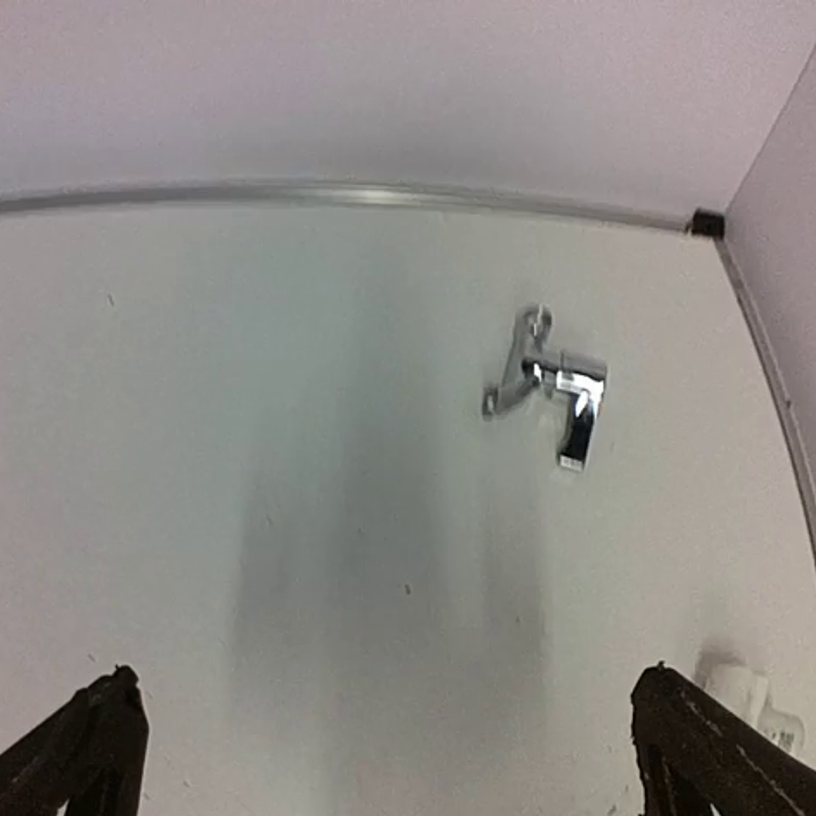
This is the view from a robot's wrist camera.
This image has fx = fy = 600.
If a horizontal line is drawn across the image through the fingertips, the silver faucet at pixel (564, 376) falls above it.
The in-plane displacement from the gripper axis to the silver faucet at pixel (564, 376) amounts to 104 millimeters to the right and 43 millimeters down.
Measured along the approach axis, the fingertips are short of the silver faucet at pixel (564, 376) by 254 millimeters.
